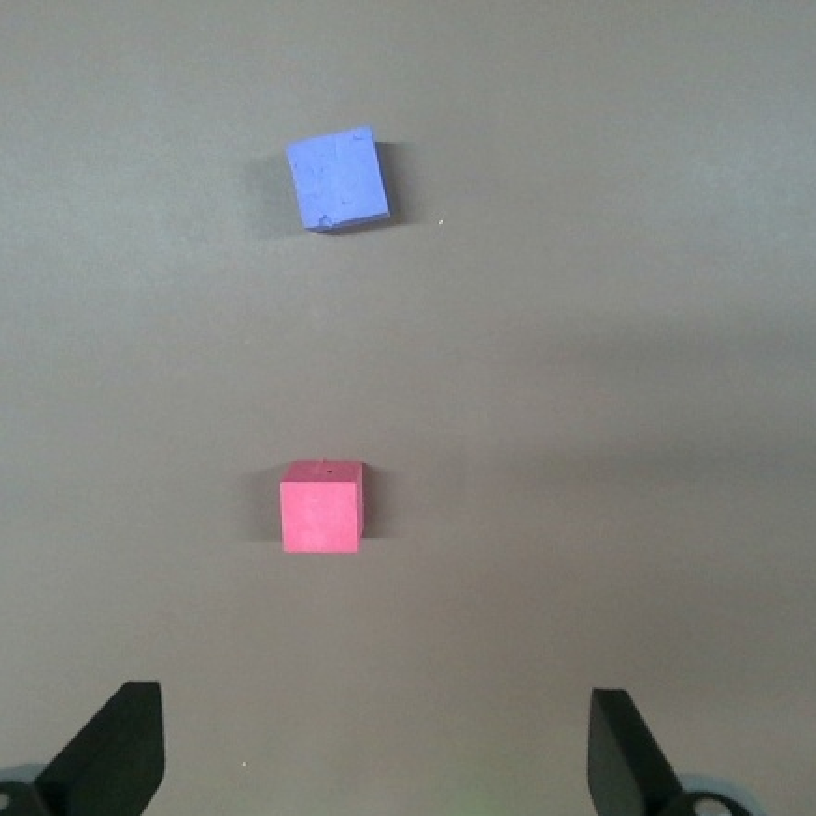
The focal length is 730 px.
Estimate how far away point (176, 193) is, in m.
0.564
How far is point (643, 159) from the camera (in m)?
0.560
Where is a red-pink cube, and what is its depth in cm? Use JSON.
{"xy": [322, 506], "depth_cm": 57.0}
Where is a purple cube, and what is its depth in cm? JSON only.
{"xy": [337, 180], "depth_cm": 50.8}
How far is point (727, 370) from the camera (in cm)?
60.3
